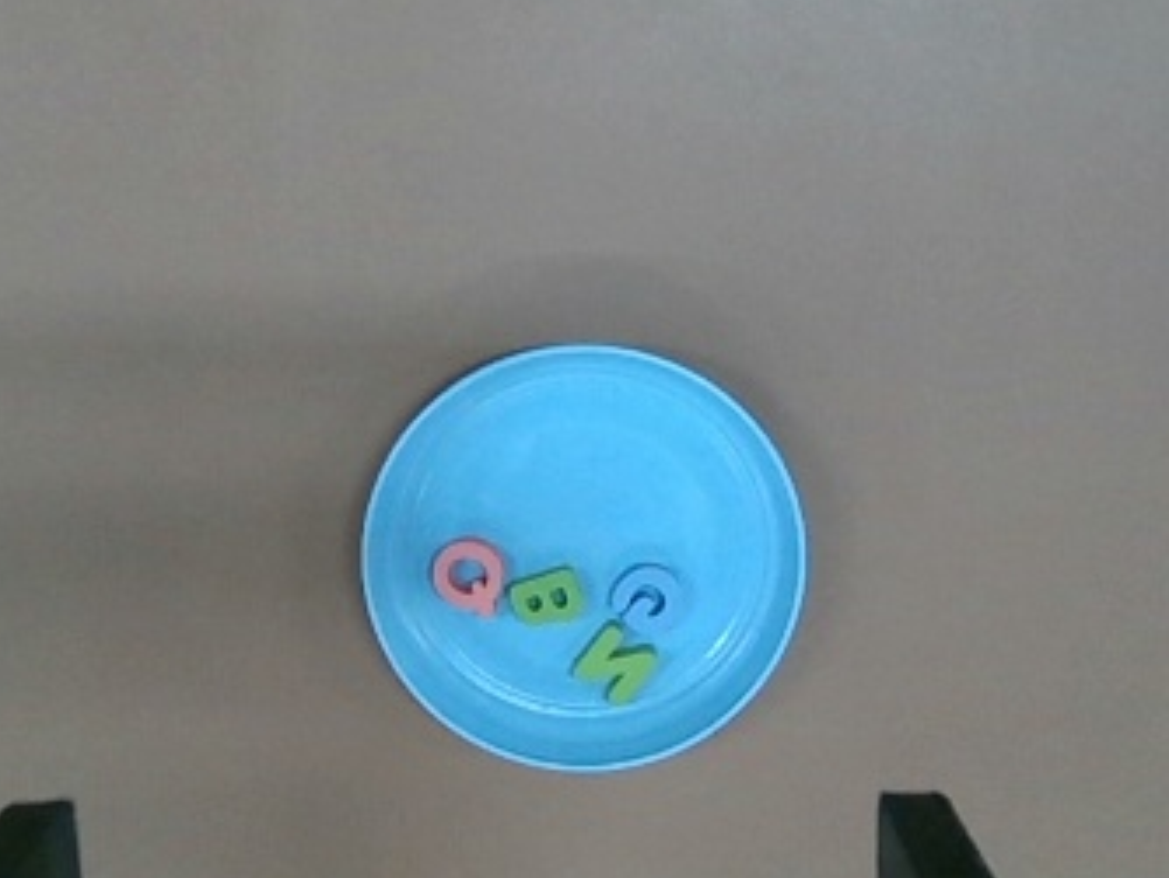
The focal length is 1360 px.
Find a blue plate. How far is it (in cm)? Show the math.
Position in the image: (586, 540)
Opposite edges: (365, 559), (806, 559)
Size in pixels = 806 − 365 = 441 px
Actual size ≈ 19.7 cm
Distance = focal length × actual size ÷ size in pixels = 1360 × 19.7 ÷ 441 = 60.8 cm
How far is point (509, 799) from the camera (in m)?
0.647
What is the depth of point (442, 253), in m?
0.608
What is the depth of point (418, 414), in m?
0.595
